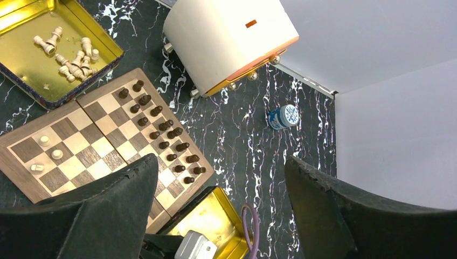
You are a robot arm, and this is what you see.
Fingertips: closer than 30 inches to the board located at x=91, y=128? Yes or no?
yes
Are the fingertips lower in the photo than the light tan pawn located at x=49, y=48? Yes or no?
Yes.
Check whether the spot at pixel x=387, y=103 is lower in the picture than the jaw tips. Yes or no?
No.
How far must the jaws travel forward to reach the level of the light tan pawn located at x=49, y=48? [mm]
That'd be 294 millimetres.
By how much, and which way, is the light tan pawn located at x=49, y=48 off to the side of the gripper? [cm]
Estimate: 31 centimetres left.
